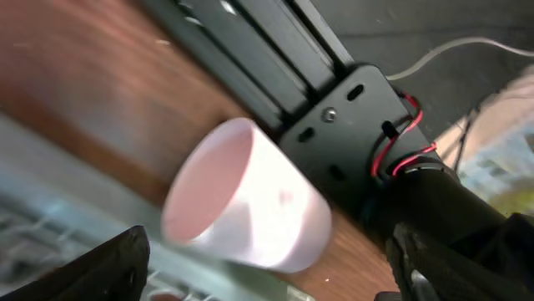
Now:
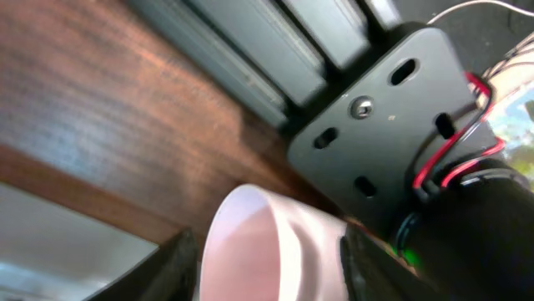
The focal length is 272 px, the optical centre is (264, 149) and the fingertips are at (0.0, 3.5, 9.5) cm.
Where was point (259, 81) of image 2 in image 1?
[264, 98]
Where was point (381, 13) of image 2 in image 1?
[339, 56]
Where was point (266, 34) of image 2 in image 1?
[268, 68]
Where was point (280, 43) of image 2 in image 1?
[277, 73]
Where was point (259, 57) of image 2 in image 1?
[264, 82]
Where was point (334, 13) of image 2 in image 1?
[312, 56]
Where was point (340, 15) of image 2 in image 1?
[316, 57]
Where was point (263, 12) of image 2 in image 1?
[266, 54]
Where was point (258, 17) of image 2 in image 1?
[263, 57]
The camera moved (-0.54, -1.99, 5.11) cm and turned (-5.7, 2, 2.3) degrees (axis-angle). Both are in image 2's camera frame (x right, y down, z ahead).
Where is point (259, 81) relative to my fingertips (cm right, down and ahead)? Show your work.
Same point in image 1: (264, 98)
Lens distortion: small, but the parallax is too slight for a reliable depth
Estimated depth: about 10.2 cm
Right of the camera = (x - centre x) * depth / focal length = (259 - 264) * 10.2 / 272 = -0.2 cm
Down from the camera = (y - centre y) * depth / focal length = (81 - 149) * 10.2 / 272 = -2.5 cm
From the fingertips = (right, down, depth) - fingertips = (-0.2, -2.5, 10.2) - (0.0, 3.5, 9.5) = (-0.2, -6.0, 0.7) cm
Between the fingers? no
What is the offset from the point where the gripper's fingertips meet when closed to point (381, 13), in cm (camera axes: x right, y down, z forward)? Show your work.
Same point in image 1: (339, 56)
Lens distortion: small
With the camera's turn undone = (339, 56) rotated by (5.7, -2, -2.3) degrees = (327, 23)
Shift in x = 327 - 381 = -54 px
Pixels from centre = 327 - 264 = 63 px
Depth = (focal length * move right - pixels from centre * move ahead) / shift = (272 * (-0.54) - 63 * 5.11) / (-54) = (-146.88 - 321.93) / (-54) = -468.81 / (-54) = 8.7 cm
Right of the camera = (x - centre x) * depth / focal length = (381 - 264) * 8.7 / 272 = 3.7 cm
Down from the camera = (y - centre y) * depth / focal length = (13 - 149) * 8.7 / 272 = -4.3 cm
From the fingertips = (right, down, depth) - fingertips = (3.7, -4.3, 8.7) - (0.0, 3.5, 9.5) = (3.7, -7.8, -0.8) cm
Between the fingers? no
